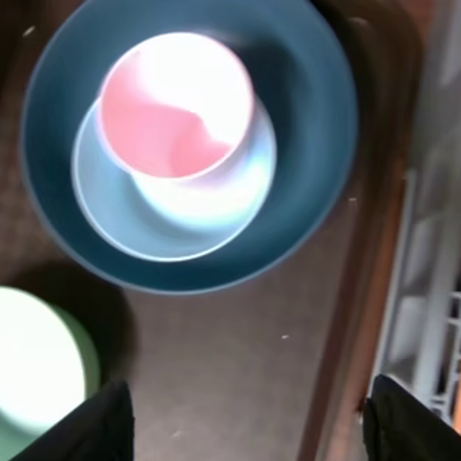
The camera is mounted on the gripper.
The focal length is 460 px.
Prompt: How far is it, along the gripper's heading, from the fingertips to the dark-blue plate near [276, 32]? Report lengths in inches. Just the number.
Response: 9.5

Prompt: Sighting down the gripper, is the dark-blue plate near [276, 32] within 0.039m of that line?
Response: No

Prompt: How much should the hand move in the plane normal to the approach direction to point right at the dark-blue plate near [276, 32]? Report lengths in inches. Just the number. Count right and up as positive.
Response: 0.8, 3.0

